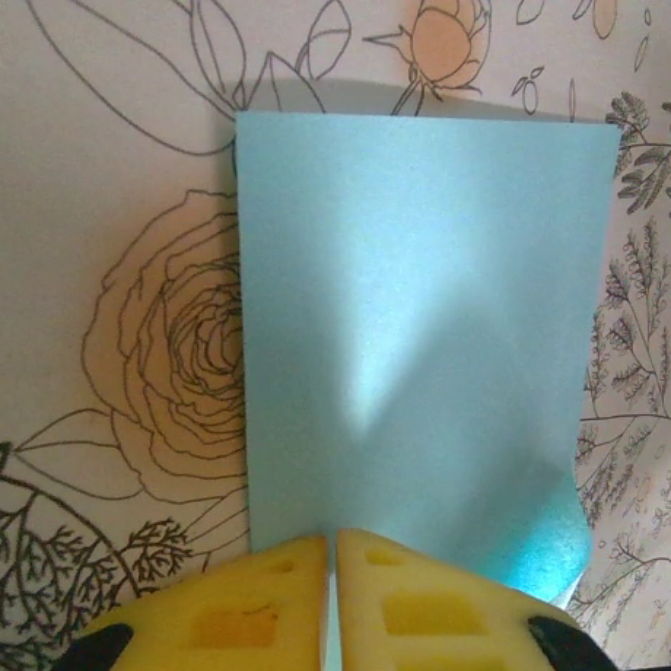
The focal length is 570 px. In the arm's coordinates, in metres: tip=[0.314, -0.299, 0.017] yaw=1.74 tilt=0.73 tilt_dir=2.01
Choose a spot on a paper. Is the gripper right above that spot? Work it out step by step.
Paper: at (422, 254)
Where the gripper would land: (324, 555)
Error right in the image: about 0.015 m
Error up in the image: about 0.049 m
Image right, in the arm's axes = (cos(yaw), sin(yaw)) = (cos(1.74), sin(1.74)) = (-0.168, 0.986)
Image up, in the arm's axes = (-sin(yaw), cos(yaw)) = (-0.986, -0.168)
Move = error right * image right + error up * image up = 0.015 * (-0.168, 0.986) + 0.049 * (-0.986, -0.168) = (-0.051, 0.007) m
Target = tip + move = (0.314, -0.299) + (-0.051, 0.007) = (0.263, -0.292) m
Distance to move = sqrt((-0.051)^2 + 0.007^2) = 0.051 m
Lined up (within 0.02 m)? 0.051 >= 0.02, so no
